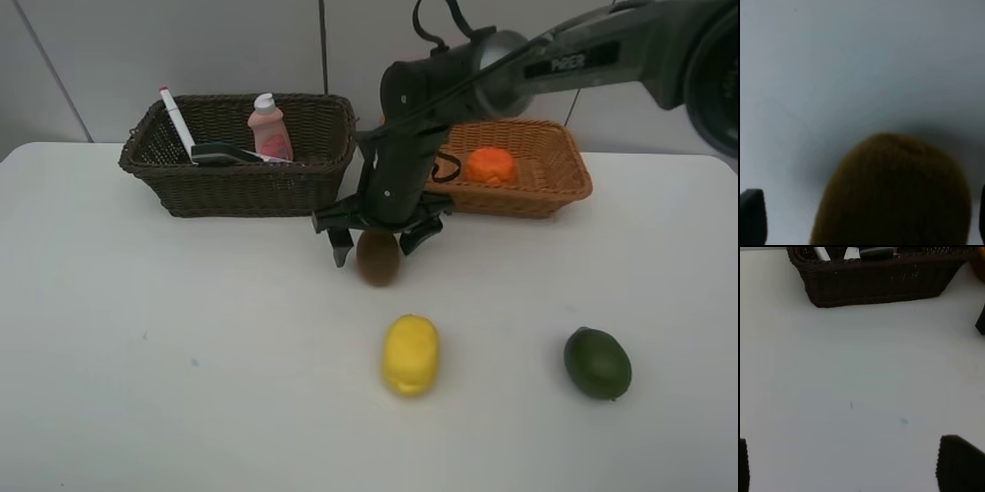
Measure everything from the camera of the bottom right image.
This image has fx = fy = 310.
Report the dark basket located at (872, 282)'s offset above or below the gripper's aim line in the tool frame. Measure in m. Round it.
0.02 m up

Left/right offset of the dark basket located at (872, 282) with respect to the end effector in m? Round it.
0.05 m right

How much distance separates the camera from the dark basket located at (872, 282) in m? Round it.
around 0.41 m

